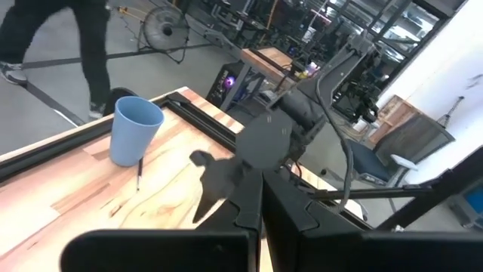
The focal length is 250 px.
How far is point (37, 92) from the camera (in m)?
1.632
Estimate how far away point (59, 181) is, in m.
0.398
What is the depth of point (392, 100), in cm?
404.6
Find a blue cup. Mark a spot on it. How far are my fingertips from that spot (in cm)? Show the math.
Where the fingertips would meet: at (265, 181), depth ≈ 11.0 cm
Blue cup: at (138, 114), depth ≈ 48.2 cm
Ahead = object depth − fingertip depth = 48.2 − 11.0 = 37.2 cm
Right of the fingertips ≈ -21.7 cm
Down from the fingertips ≈ -6.6 cm
Straight-line distance = √(ahead² + right² + down²) = √(37.2² + (-21.7)² + (-6.6)²) = 43.6 cm
